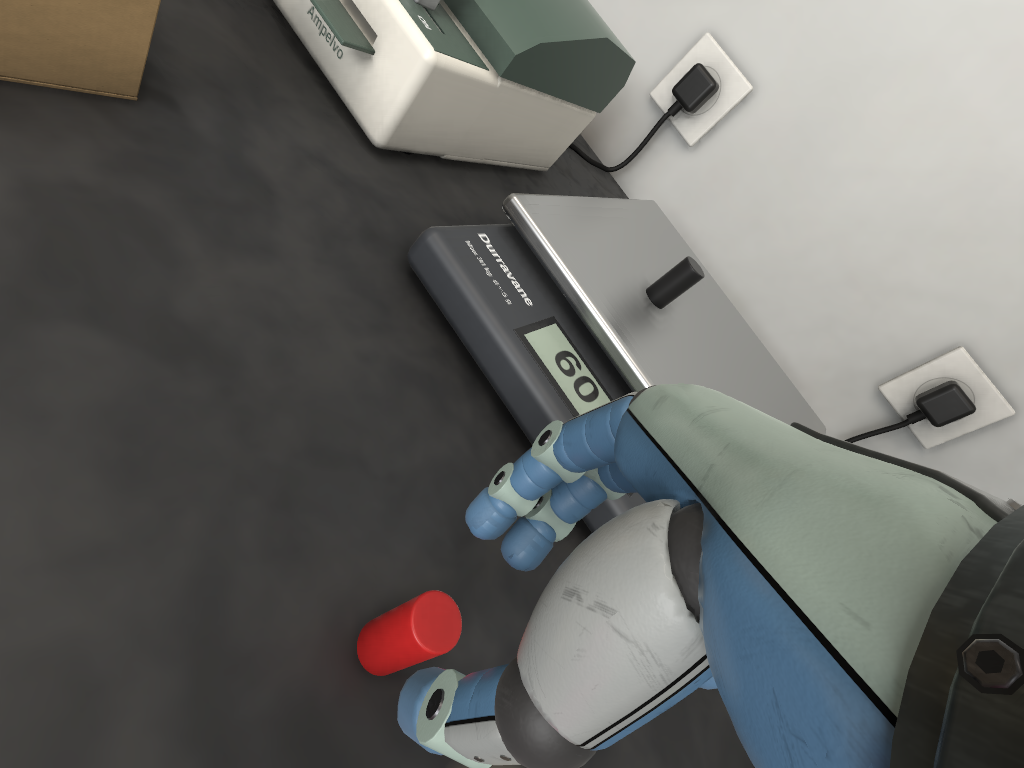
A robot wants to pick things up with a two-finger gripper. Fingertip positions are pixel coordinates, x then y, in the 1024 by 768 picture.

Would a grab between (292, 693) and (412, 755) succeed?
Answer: No

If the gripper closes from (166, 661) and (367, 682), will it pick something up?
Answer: No

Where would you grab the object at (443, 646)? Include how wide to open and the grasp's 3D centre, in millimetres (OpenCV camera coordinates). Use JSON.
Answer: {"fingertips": [[374, 581], [411, 705]], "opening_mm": 40, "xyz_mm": [-40, 86, 175]}

